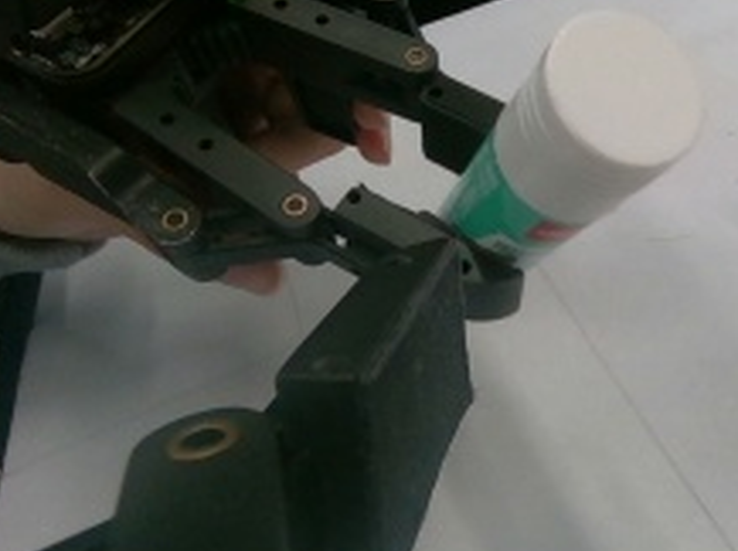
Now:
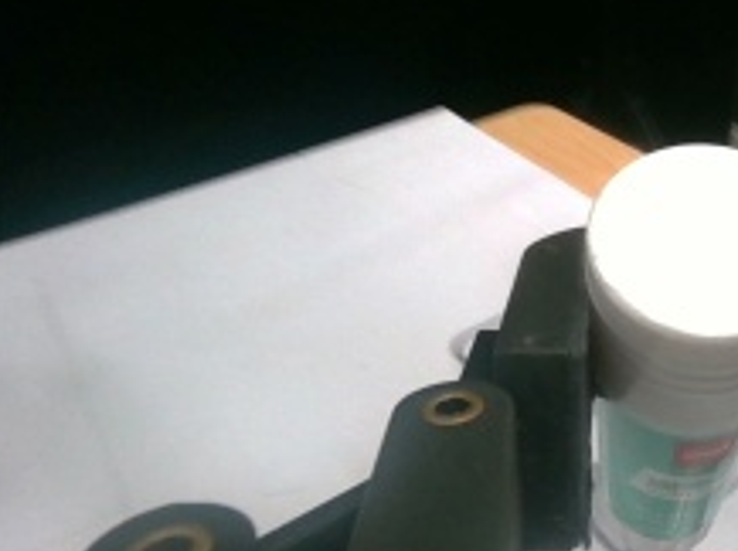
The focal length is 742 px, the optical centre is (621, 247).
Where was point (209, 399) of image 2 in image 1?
hidden
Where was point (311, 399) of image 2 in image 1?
[681, 160]
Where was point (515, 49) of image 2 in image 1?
out of view
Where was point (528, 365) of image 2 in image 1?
on the gripper
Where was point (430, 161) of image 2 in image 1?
out of view
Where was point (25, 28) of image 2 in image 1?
out of view
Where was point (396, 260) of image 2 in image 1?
out of view
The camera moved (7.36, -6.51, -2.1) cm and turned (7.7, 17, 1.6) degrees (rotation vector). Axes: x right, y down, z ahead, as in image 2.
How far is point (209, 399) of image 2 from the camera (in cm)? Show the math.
In image 1: hidden, so can't triangulate
Depth ≈ 34.3 cm
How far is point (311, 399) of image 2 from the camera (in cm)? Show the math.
In image 1: (681, 160)
Lens distortion: small
With the camera's turn undone = (681, 160) rotated by (-7.7, -17, -1.6) degrees = (457, 262)
Shift in x = 457 - 311 = 146 px
Pixels from centre = 457 - 621 = -164 px
Depth = (focal length · move right - pixels from centre · move ahead) / shift = (742 · 7.36 - (-164) · (-2.1)) / 146 = (5461.12 - 344.4) / 146 = 5116.72 / 146 = 35.0 cm
